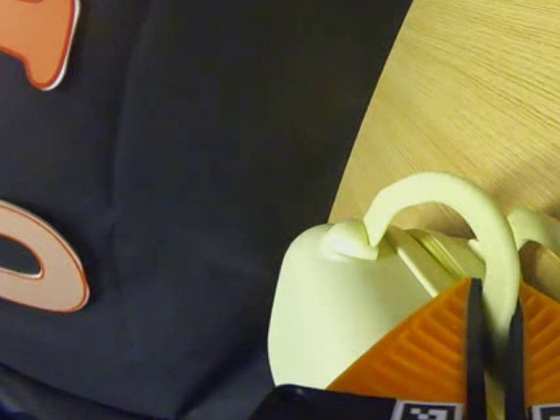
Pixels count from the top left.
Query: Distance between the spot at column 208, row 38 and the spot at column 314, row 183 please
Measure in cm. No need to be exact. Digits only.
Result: 29
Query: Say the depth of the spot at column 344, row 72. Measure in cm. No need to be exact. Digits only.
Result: 56
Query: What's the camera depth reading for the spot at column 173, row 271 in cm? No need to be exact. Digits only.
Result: 69
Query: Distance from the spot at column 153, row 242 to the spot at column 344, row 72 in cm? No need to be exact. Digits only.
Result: 42
